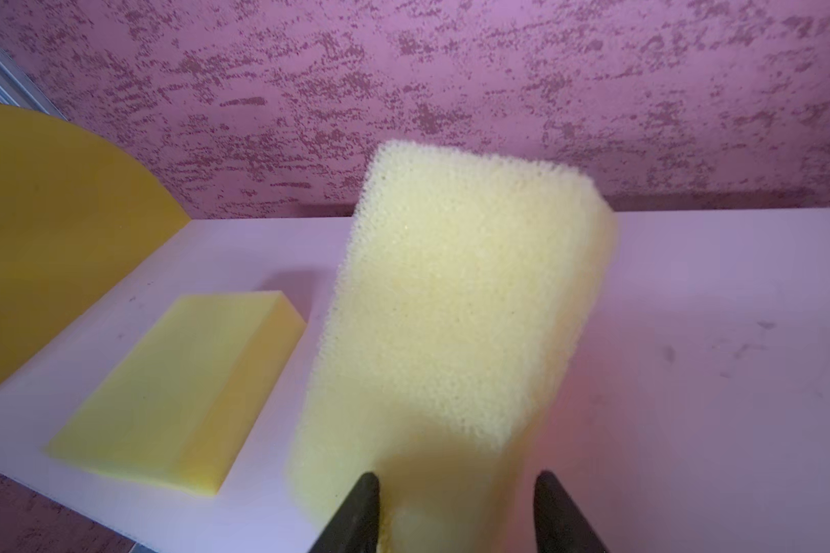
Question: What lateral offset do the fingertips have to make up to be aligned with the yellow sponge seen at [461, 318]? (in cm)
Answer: 0.4cm right

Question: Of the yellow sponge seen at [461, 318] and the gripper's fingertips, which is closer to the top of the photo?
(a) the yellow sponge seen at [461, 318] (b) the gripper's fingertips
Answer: (a)

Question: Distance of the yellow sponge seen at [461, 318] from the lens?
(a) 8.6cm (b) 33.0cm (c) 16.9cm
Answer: (a)

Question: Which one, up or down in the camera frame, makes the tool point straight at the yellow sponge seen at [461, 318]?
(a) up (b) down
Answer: (a)

